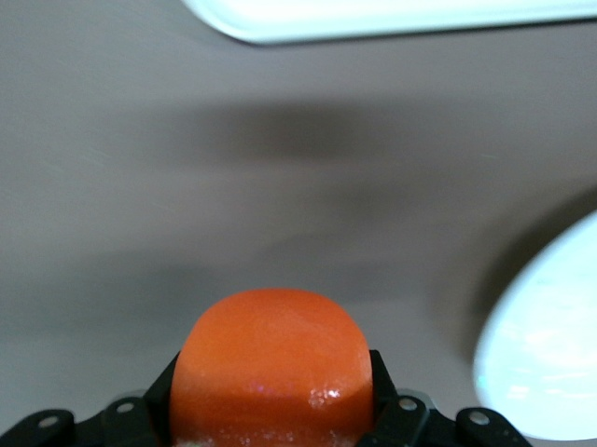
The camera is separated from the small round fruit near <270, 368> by 112 millimeters.
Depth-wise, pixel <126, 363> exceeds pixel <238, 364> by 140 millimeters.
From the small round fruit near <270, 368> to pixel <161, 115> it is 140 millimeters.
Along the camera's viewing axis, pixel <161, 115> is 185 millimeters out.
